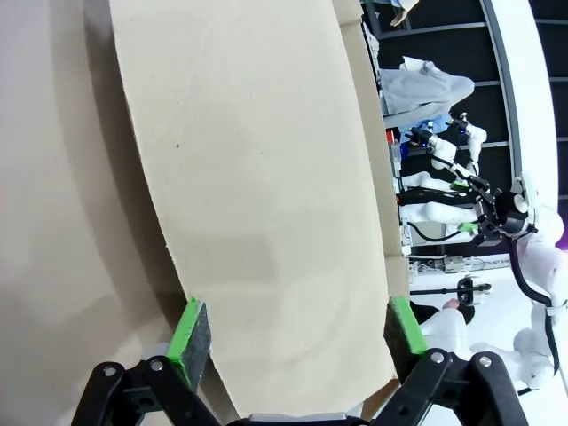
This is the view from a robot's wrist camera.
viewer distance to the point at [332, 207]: 17.0 cm
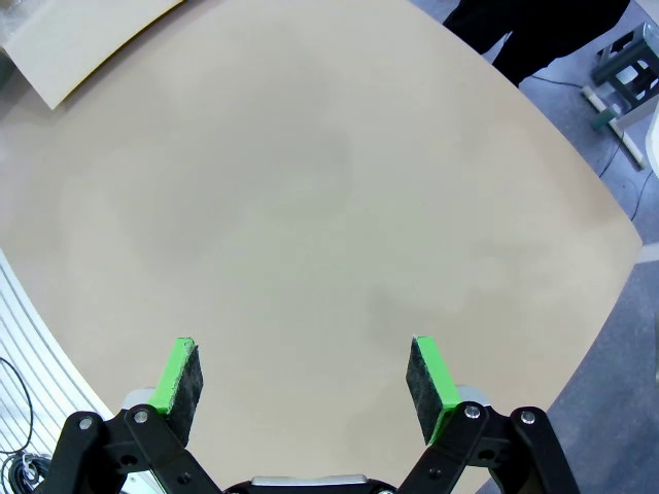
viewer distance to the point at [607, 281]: 36.9 cm
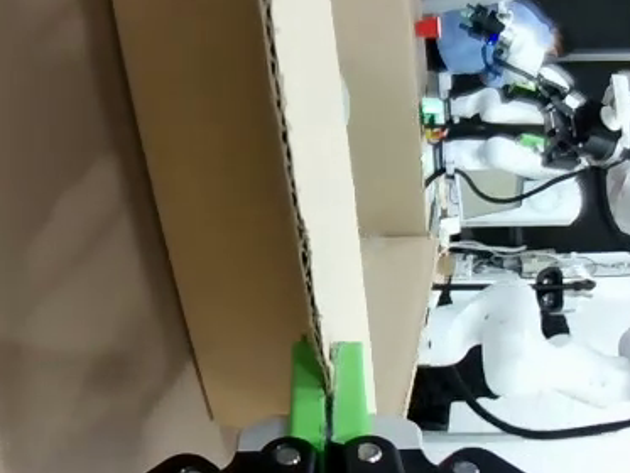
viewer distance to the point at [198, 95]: 23.5 cm
